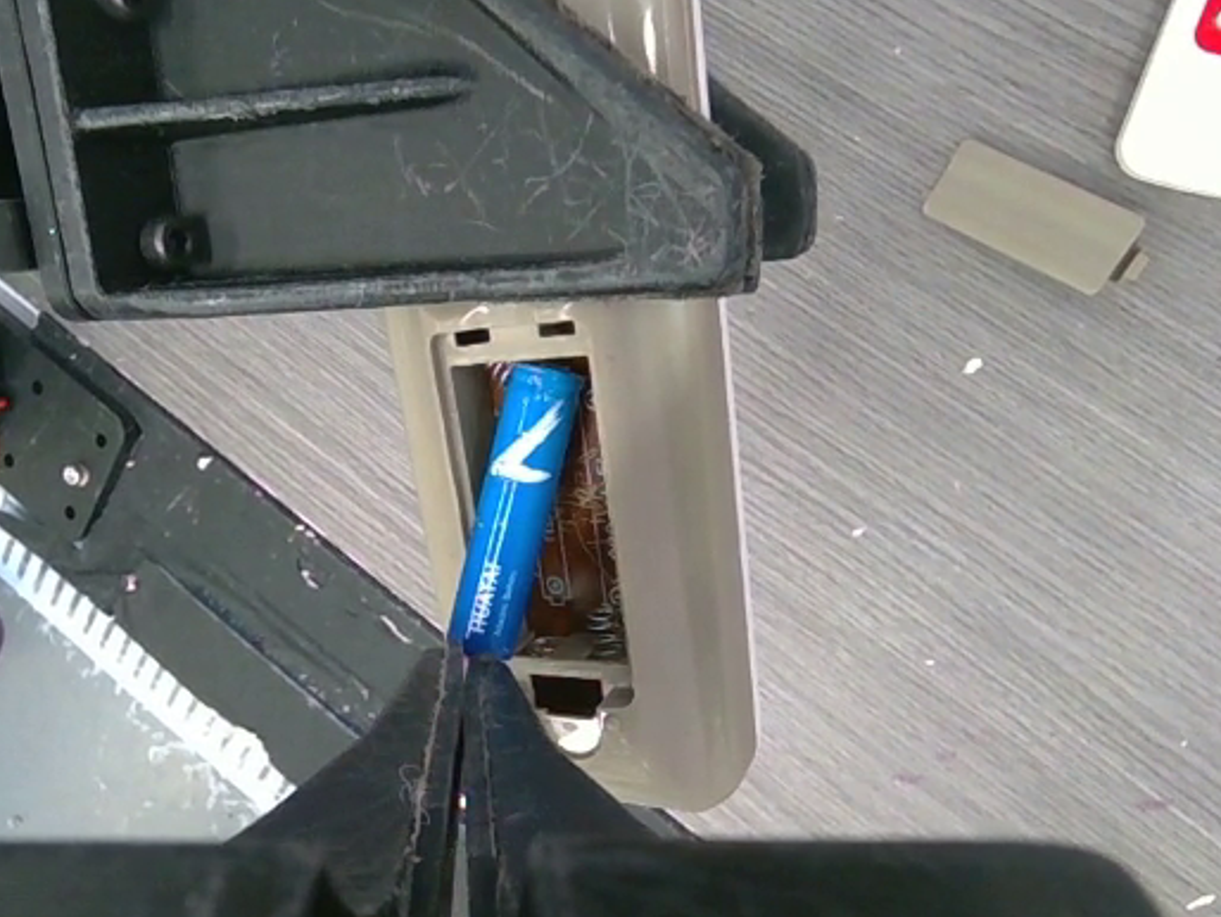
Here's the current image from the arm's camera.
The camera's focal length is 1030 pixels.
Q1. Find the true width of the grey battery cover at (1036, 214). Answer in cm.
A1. Looks like 2.5 cm.

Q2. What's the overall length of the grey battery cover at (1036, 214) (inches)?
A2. Around 2.4 in, longest side.

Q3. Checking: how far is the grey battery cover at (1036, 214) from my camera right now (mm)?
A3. Somewhere near 294 mm.

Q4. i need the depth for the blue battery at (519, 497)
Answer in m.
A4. 0.142 m, roughly.

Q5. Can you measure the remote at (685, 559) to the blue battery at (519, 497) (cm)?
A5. Roughly 2.4 cm in a straight line.

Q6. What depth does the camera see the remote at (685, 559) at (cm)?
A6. 13.9 cm, roughly.

